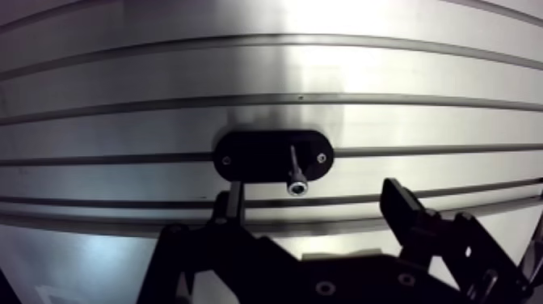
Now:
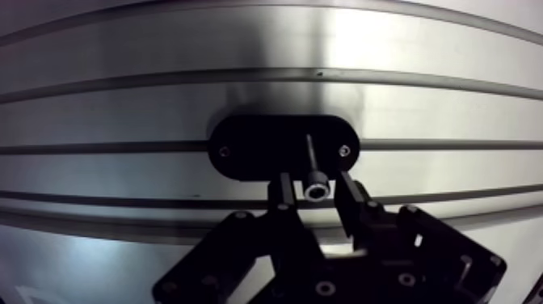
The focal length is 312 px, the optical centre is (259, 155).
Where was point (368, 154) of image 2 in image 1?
[343, 160]
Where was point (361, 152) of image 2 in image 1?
[336, 159]
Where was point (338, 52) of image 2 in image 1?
[314, 79]
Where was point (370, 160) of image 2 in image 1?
[345, 165]
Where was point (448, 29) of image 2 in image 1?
[407, 55]
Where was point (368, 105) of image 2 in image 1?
[341, 121]
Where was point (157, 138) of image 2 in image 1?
[171, 151]
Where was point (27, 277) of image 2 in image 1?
[47, 277]
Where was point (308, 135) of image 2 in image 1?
[292, 146]
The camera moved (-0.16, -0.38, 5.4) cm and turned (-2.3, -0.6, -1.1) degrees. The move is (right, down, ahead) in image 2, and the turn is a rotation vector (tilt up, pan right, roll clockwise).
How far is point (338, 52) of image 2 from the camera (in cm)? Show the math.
Match in image 1: (314, 79)
Lens distortion: too large to triangulate
Estimated depth ≈ 18.9 cm
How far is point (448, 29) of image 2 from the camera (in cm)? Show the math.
Match in image 1: (407, 55)
Lens distortion: too large to triangulate
Estimated depth ≈ 17.7 cm
